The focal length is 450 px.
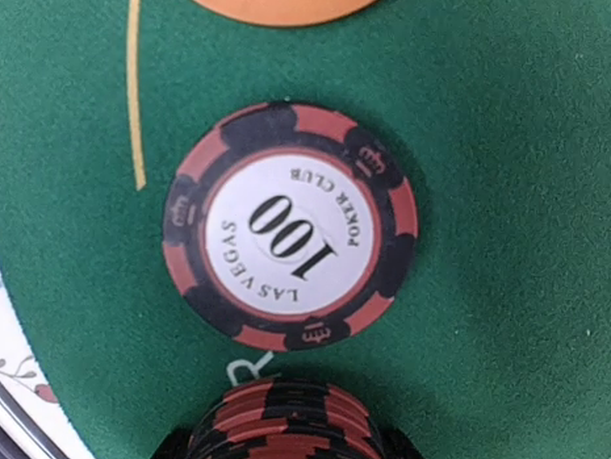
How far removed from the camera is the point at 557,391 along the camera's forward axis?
0.308 ft

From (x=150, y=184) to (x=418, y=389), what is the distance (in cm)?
6.8

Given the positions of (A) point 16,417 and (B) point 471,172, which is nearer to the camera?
(B) point 471,172

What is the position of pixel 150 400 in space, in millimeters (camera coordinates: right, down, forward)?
(-33, 37, 88)

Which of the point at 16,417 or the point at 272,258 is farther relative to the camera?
the point at 16,417

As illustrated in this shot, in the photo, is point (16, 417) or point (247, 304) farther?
point (16, 417)

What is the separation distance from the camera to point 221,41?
0.225 feet

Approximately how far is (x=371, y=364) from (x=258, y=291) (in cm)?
3.2

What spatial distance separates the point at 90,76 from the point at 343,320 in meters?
0.060

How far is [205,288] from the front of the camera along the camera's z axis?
0.069m

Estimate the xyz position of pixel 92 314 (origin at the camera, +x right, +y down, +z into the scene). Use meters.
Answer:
(-0.042, 0.017, 0.081)

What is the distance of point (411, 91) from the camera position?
2.86 inches

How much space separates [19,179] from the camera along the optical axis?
0.073 meters

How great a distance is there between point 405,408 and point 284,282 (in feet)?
0.149

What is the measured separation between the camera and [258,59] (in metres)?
0.070

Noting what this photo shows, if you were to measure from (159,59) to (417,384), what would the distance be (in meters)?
0.081

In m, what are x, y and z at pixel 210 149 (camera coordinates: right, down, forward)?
(-0.014, -0.012, 0.063)

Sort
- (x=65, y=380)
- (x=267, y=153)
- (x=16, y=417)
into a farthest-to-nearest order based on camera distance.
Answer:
1. (x=16, y=417)
2. (x=65, y=380)
3. (x=267, y=153)

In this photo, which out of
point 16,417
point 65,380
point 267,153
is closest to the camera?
point 267,153

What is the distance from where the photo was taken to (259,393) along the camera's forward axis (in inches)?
3.05

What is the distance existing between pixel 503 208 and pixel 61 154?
8.3 cm

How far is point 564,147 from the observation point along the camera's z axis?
77mm

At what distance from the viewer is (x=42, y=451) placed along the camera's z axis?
11.6 centimetres
